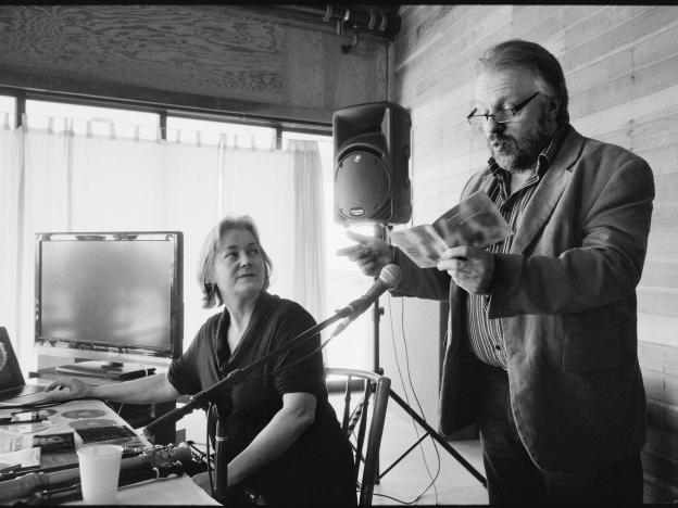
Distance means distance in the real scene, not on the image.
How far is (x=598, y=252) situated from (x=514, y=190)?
35 cm

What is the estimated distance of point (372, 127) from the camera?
273 centimetres

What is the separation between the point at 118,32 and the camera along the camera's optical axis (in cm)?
357

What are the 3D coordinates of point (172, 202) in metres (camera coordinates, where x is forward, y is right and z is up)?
(3.84, -1.18, 0.36)

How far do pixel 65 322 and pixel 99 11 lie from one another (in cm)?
237

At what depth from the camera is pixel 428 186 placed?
12.8ft

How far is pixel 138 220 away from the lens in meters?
3.75

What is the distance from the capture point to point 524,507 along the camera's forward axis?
1.35 meters

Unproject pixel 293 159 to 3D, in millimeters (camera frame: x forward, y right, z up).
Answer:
(4177, -345, 726)

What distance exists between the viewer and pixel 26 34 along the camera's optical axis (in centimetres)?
335

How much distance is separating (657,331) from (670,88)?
933 millimetres

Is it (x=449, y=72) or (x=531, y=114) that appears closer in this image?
(x=531, y=114)

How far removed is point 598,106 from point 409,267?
156 cm

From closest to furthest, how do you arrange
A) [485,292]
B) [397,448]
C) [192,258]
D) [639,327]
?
1. [485,292]
2. [639,327]
3. [397,448]
4. [192,258]

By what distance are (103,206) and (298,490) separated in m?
2.85

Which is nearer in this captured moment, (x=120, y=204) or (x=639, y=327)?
(x=639, y=327)

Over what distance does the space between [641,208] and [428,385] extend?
2.45m

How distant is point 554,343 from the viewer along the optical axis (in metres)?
1.21

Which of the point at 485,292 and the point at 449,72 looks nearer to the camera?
the point at 485,292

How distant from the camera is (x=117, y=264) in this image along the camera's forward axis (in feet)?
6.64

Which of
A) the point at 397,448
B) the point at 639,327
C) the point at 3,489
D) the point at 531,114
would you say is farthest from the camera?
the point at 397,448

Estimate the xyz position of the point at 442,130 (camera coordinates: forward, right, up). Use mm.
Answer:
(3708, 698, 831)

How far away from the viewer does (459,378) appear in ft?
4.67
